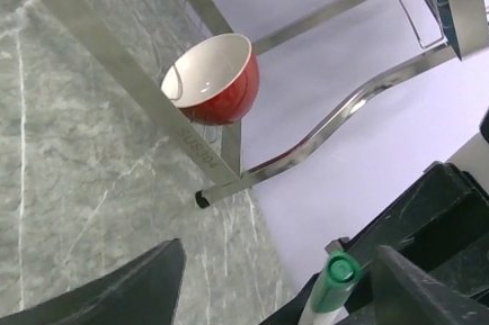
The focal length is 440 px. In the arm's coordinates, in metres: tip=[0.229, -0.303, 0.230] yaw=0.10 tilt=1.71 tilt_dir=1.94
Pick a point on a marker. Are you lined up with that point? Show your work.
Marker: pixel (341, 273)
Spot straight below the gripper: left of the image
Gap right in the image ~ 0.007 m
Gap up in the image ~ -0.012 m
Image right, in the arm's axes = (cos(yaw), sin(yaw)) = (cos(0.10), sin(0.10)) = (0.995, 0.100)
Image up, in the arm's axes = (-sin(yaw), cos(yaw)) = (-0.100, 0.995)
Move = gap right * image right + gap up * image up = 0.007 * (0.995, 0.100) + (-0.012) * (-0.100, 0.995) = (0.008, -0.011) m
Target = tip + move = (0.229, -0.303) + (0.008, -0.011) = (0.237, -0.314) m
Length of the move = sqrt(0.008**2 + (-0.011)**2) = 0.014 m
Lined up (within 0.02 m)? 0.014 < 0.02, so yes
